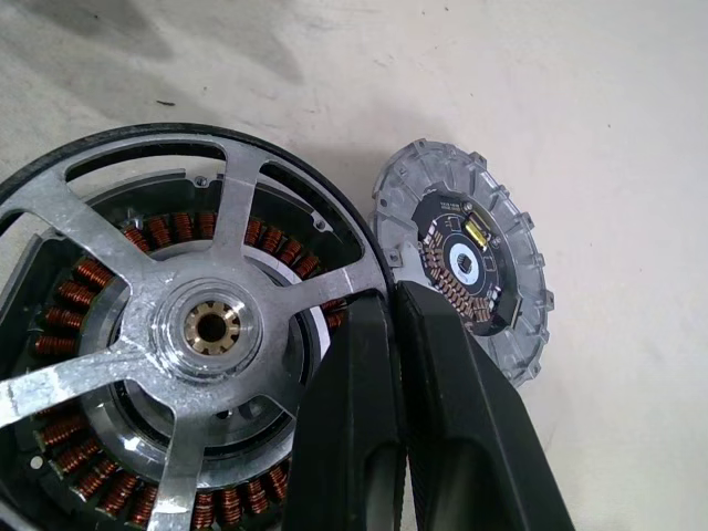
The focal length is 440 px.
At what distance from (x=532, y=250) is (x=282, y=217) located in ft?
0.377

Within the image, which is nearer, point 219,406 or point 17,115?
point 219,406

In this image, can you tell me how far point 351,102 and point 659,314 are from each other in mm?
186

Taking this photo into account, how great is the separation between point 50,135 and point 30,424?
0.273ft

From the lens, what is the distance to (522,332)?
0.157 meters

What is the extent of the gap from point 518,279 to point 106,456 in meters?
0.143

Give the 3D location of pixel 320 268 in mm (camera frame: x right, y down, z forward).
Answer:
(-7, 1, 106)

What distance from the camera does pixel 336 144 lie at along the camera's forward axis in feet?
0.554

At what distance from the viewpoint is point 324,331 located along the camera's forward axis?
0.099 m

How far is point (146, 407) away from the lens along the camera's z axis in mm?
86

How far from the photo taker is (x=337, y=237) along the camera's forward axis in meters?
0.105

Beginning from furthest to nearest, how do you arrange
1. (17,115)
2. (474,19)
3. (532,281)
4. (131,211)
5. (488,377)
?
1. (474,19)
2. (532,281)
3. (17,115)
4. (131,211)
5. (488,377)

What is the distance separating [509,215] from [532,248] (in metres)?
0.017

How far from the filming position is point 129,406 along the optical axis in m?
0.086

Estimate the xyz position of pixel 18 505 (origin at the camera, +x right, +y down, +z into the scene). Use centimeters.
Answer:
(-6.0, 4.4, 7.9)

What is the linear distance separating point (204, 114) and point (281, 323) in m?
0.092

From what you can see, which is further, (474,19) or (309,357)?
(474,19)

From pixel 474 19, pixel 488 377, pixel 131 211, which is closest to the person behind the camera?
pixel 488 377

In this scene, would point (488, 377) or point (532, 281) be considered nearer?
point (488, 377)

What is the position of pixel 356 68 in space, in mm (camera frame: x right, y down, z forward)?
(3, -84, 187)

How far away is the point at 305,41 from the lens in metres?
0.179

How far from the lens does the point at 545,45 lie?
253 mm

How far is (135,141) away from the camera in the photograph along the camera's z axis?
0.289 ft
